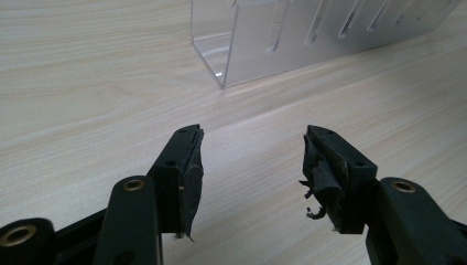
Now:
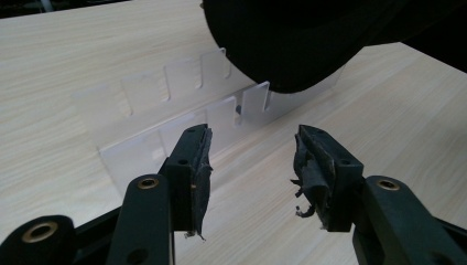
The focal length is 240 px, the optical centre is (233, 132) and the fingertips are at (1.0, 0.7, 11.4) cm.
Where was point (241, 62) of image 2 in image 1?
out of view
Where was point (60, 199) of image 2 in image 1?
[157, 72]
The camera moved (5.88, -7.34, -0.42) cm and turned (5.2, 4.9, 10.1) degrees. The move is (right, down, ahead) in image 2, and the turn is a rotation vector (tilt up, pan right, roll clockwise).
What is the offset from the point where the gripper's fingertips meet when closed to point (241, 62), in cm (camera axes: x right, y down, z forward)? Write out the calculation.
Same point in image 1: out of view, so can't triangulate
Estimated depth: about 23.6 cm
Right of the camera = (x - centre x) * depth / focal length = (241 - 233) * 23.6 / 240 = 0.8 cm
Down from the camera = (y - centre y) * depth / focal length = (62 - 132) * 23.6 / 240 = -6.9 cm
Offset = (right, down, depth) - fingertips = (0.8, -6.9, 23.6) - (1.0, 0.7, 11.4) = (-0.2, -7.6, 12.2) cm
Between the fingers? no
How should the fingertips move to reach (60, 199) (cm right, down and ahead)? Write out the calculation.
Same point in image 1: (157, 72)
Lens distortion: small
Without the rotation = (157, 72) rotated by (-5.2, -4.9, -10.1) degrees = (128, 109)
Parallax in y = 109 - 199 = -90 px
Pixels from centre = 109 - 132 = -23 px
Depth = (focal length * move down - pixels from centre * move ahead) / parallax = (240 * (-7.34) - (-23) * (-0.42)) / (-90) = (-1761.6 - 9.66) / (-90) = -1771.26 / (-90) = 19.7 cm
Right of the camera: about -14.4 cm
Down from the camera: about 5.5 cm
Offset = (right, down, depth) - fingertips = (-14.4, 5.5, 19.7) - (1.0, 0.7, 11.4) = (-15.4, 4.8, 8.3) cm
Between the fingers? no
